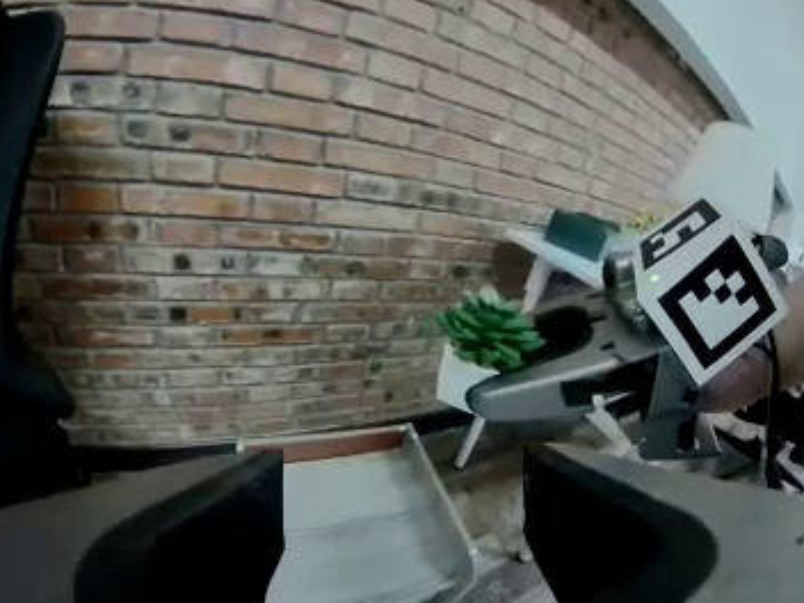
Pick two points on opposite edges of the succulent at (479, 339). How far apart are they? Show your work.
Actual span ≈ 5.6 cm
Endpoints: (455, 356), (524, 311)
Span in pixels = √((524 - 455)² + (356 - 311)²) = 82 px
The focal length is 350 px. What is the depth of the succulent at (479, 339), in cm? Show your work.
Depth = focal length · actual span / span in pixels = 350 · 5.6 / 82 = 23.9 cm
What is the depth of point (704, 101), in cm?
108.1
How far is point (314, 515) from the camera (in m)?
0.493
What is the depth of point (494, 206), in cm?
85.9
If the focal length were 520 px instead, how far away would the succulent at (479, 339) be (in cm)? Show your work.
Depth = focal length · actual span / span in pixels = 520 · 5.6 / 82 = 35.5 cm
